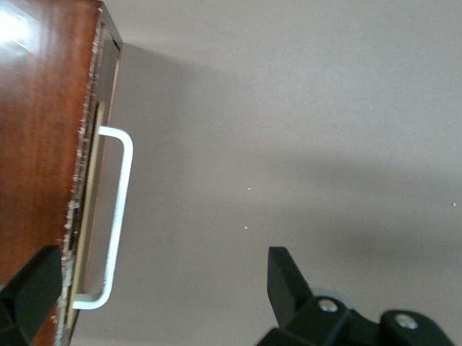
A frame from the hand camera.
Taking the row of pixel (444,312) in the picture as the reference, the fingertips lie above it.
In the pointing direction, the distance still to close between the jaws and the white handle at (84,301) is 137mm.
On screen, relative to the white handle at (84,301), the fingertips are higher.
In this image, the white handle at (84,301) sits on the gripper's left.
